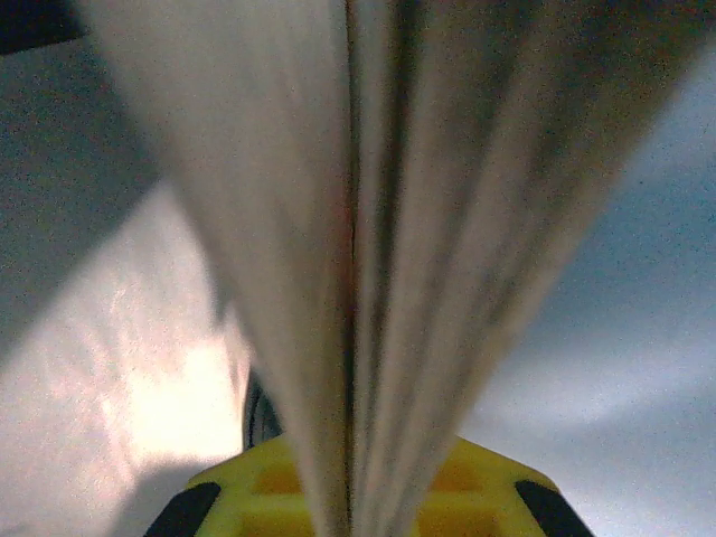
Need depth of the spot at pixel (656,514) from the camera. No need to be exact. Roughly 16 cm from the viewpoint.
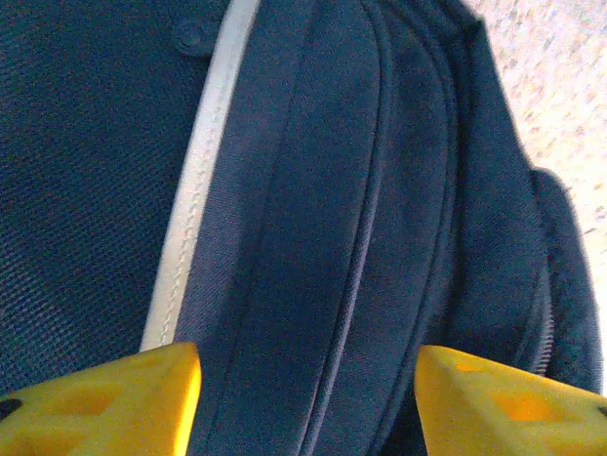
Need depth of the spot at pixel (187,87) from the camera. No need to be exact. Roughly 13 cm from the viewpoint.
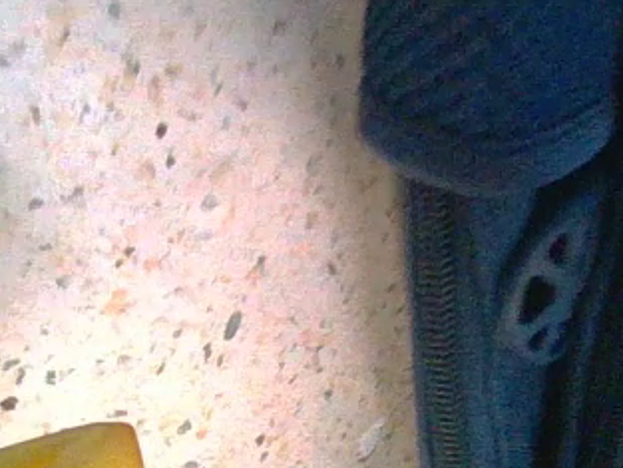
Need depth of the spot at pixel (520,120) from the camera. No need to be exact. Roughly 10 cm from the viewpoint.
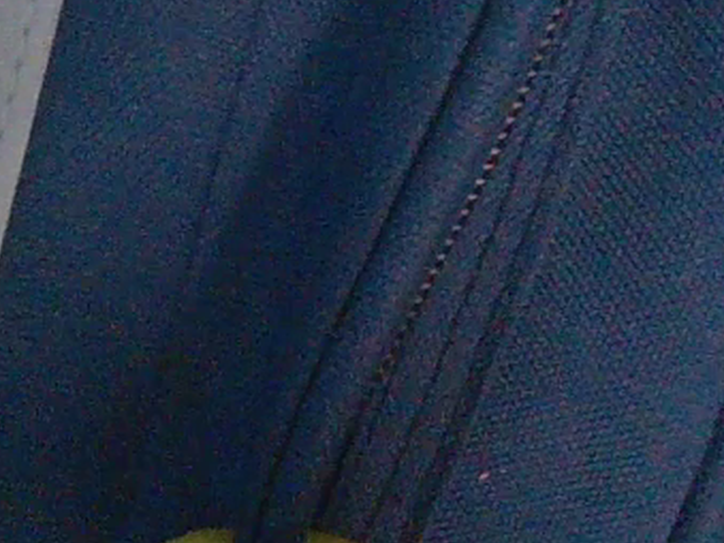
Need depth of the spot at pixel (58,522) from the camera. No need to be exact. Roughly 10 cm from the viewpoint.
